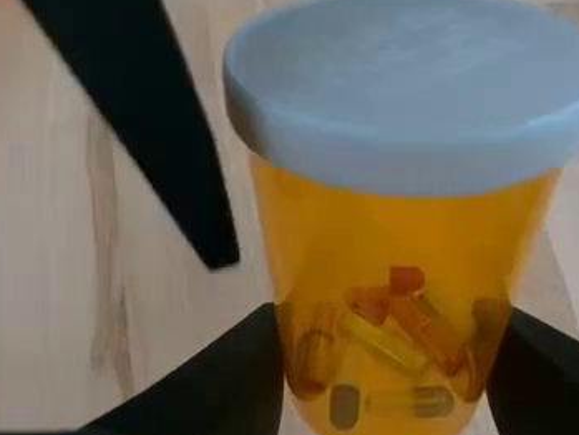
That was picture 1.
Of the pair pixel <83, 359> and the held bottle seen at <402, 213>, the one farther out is pixel <83, 359>.
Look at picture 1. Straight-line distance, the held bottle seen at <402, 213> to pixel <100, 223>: 0.183 m.
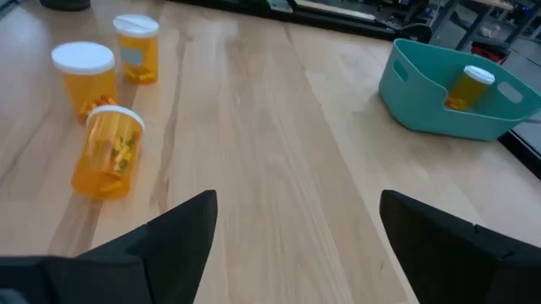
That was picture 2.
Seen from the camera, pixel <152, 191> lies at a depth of 0.230 m.
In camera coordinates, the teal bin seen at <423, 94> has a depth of 0.347 m.
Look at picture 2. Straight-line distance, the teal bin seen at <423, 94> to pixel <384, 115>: 0.069 m.
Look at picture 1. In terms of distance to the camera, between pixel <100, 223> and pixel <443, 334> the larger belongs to pixel <100, 223>.
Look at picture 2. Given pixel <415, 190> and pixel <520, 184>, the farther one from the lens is pixel <520, 184>.
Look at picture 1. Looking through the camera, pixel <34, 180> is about 0.221 m away.
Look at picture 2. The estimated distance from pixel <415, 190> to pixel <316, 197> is 0.125 m.
